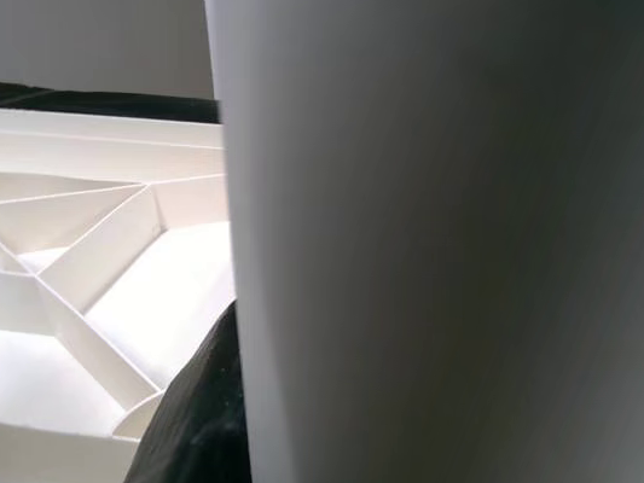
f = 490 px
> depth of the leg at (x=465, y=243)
51 millimetres
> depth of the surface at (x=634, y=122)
45 millimetres
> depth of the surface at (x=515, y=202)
48 millimetres
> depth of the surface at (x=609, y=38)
43 millimetres
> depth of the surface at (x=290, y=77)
53 millimetres
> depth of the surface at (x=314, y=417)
62 millimetres
